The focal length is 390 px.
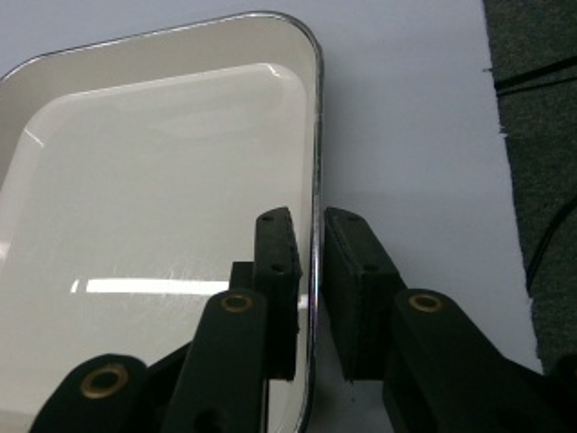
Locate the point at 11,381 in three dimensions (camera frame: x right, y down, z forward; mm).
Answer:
(-96, 57, 131)

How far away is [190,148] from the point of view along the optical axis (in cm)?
14.7

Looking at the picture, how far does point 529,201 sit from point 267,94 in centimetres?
71.2

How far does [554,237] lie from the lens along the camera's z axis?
2.232ft

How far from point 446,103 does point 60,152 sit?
154 millimetres

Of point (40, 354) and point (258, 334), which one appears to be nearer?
point (258, 334)

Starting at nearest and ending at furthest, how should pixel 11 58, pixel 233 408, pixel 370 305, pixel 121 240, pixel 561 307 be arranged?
pixel 233 408 → pixel 370 305 → pixel 121 240 → pixel 11 58 → pixel 561 307

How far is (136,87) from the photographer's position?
16.6 cm

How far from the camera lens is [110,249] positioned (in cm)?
14.0

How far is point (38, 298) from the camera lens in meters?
0.14

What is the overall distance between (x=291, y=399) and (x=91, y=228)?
3.99 inches

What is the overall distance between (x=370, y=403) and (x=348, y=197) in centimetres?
5.9

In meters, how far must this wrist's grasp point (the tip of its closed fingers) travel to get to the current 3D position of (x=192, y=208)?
0.05

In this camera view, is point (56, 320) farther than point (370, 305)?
Yes

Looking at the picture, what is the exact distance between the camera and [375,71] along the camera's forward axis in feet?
0.46

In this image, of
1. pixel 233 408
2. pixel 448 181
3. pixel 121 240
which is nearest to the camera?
pixel 233 408

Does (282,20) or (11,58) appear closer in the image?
(282,20)

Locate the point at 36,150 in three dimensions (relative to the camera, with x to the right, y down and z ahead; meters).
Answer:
(-0.112, -0.029, 0.169)

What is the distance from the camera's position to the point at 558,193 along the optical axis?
702 mm

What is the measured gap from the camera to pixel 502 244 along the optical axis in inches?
4.28

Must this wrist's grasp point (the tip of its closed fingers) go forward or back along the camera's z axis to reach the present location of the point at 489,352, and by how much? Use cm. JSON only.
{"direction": "back", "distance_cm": 5.5}

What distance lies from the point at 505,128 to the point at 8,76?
0.81 meters

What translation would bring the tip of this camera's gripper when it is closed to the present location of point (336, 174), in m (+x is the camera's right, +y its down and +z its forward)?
(0.011, -0.020, 0.016)

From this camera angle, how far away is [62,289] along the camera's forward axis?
0.14m

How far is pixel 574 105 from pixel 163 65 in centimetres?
84.4

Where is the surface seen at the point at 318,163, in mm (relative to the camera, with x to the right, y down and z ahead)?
(7, -12, 90)

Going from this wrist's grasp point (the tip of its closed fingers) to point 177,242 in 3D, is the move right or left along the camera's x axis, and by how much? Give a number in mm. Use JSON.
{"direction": "left", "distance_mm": 43}
